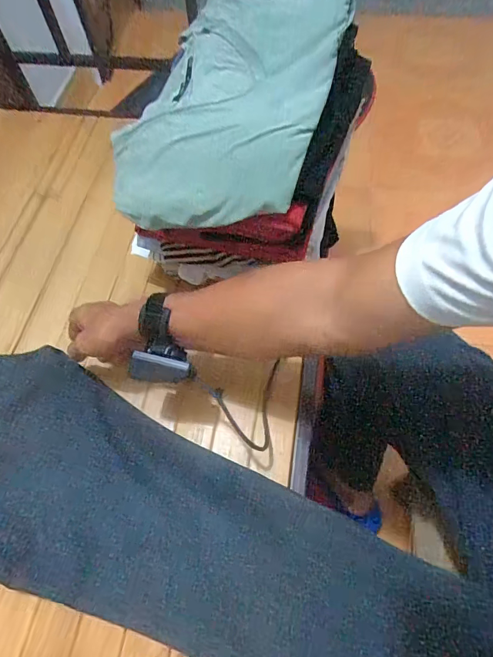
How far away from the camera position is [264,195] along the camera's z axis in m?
0.404

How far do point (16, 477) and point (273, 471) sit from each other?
0.995ft

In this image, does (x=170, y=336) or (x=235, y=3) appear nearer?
(x=170, y=336)

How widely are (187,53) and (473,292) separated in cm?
47.4

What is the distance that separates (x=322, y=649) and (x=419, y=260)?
14.87 inches

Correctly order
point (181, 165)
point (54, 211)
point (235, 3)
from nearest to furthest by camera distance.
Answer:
point (181, 165) < point (235, 3) < point (54, 211)

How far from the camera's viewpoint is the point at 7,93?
2.994 ft

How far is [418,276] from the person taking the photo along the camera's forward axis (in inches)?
10.42

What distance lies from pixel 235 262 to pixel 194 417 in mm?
204

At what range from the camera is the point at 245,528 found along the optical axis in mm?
448

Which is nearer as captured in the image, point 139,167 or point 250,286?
point 250,286

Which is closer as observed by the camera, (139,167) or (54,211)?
(139,167)

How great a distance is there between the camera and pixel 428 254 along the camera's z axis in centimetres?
25.9

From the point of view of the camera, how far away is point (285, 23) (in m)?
0.488

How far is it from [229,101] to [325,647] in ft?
1.869

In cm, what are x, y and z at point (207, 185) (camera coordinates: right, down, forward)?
(-4.0, -14.5, 41.3)

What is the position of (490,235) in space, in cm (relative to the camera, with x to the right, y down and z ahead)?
(14.3, -5.5, 23.8)

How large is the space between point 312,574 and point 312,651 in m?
0.065

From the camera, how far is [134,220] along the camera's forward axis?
0.445m

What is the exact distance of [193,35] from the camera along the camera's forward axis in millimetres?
524

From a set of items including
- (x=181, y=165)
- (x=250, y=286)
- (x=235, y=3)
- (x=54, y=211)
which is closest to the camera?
(x=250, y=286)

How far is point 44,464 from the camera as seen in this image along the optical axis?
18.81 inches

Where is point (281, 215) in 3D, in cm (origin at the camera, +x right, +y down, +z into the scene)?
(3.5, -11.3, 40.8)
